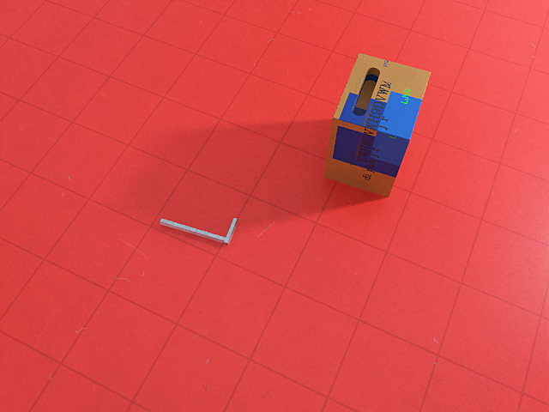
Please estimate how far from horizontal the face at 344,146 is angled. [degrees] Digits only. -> 90
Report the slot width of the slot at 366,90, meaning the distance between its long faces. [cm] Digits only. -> 0.9
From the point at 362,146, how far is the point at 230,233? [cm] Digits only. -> 11.5
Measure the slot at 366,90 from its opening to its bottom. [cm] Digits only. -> 1.3
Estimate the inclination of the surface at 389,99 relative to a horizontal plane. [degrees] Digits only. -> 0
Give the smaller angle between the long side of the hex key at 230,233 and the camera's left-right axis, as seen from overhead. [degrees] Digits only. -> 18
